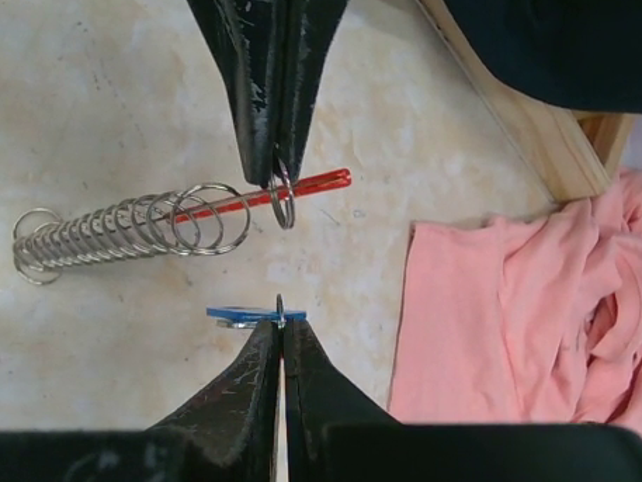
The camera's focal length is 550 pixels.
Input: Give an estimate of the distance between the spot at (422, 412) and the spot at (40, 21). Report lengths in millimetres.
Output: 335
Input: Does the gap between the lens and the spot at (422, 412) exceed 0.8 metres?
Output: No.
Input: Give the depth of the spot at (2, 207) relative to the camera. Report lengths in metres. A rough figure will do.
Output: 0.24
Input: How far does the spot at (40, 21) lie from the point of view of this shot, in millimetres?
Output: 258
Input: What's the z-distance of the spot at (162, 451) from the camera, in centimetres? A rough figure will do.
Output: 3
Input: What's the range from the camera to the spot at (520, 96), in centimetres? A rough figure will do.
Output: 45
